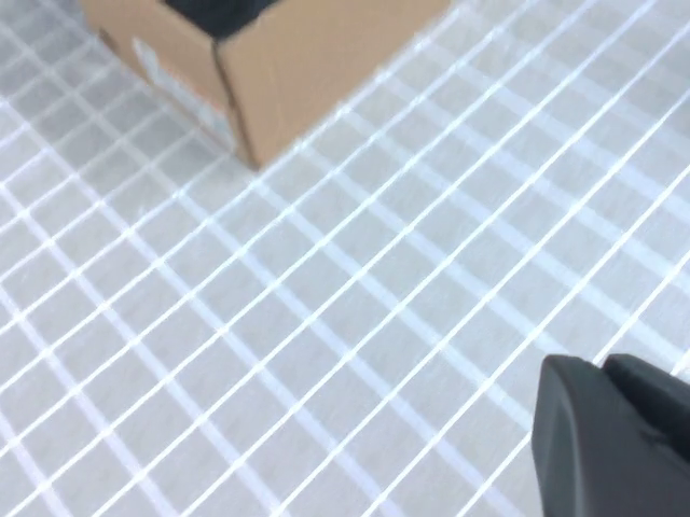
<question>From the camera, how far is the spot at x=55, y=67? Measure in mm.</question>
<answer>590 mm</answer>
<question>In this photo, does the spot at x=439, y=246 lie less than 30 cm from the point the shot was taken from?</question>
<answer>no</answer>
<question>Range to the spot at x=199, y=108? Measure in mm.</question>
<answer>496 mm</answer>
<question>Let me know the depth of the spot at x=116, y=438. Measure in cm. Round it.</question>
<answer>42 cm</answer>
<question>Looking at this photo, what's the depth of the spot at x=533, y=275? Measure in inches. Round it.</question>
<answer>17 in</answer>
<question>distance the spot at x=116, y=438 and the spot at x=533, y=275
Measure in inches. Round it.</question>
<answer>12 in</answer>
